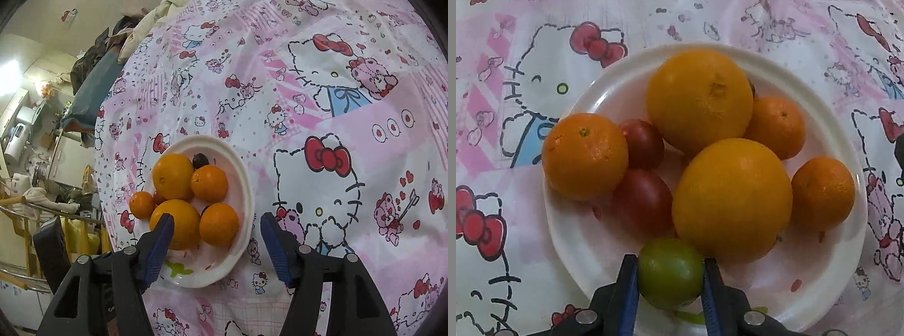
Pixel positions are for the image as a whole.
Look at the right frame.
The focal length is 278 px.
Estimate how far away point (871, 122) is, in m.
0.179
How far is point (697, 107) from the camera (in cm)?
13.3
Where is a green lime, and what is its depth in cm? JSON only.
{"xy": [670, 273], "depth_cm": 10.7}
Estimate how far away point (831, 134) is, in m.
0.170
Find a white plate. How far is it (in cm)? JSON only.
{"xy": [842, 266], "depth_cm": 13.8}
